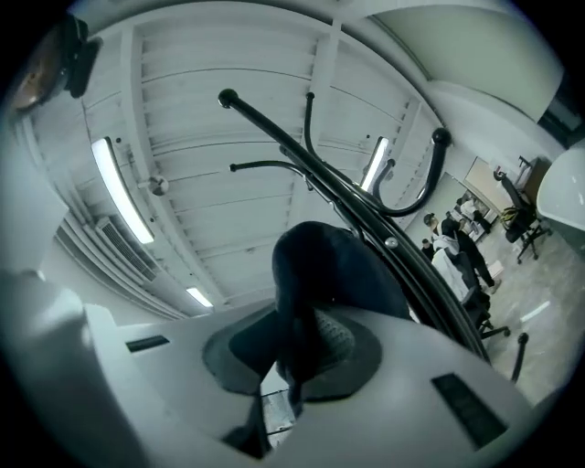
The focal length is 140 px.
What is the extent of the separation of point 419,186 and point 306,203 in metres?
4.00

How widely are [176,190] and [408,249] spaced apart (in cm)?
196.5

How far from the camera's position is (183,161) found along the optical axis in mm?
1145

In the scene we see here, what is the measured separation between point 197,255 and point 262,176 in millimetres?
1742

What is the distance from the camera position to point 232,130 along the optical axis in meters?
1.17

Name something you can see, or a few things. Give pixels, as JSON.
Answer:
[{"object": "dark navy cap", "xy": [338, 271]}]

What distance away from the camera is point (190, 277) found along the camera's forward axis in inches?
94.35

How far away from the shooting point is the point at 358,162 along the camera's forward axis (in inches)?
82.85

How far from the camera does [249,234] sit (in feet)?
7.66

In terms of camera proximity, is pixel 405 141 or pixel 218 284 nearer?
pixel 405 141

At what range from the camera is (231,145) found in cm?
128.1

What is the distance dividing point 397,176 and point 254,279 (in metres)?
4.47

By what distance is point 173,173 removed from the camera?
3.818 feet

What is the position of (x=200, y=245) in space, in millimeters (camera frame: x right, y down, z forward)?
(-1519, 238, 2012)

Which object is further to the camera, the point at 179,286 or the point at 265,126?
the point at 179,286

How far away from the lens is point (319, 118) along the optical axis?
49.16 inches

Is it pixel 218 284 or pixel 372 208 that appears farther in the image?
pixel 218 284

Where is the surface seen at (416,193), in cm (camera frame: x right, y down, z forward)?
(401.7, -123.0, 355.8)
